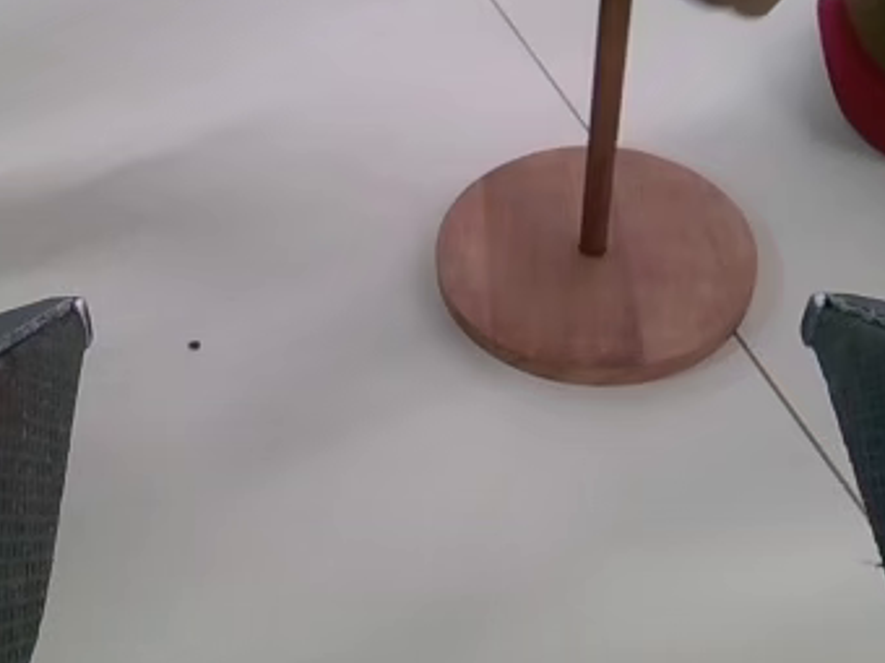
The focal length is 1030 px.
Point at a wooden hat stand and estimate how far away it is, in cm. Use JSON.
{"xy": [602, 271], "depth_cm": 45.0}
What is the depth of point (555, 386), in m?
0.420
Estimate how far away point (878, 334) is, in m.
0.090
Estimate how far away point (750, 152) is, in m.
0.504
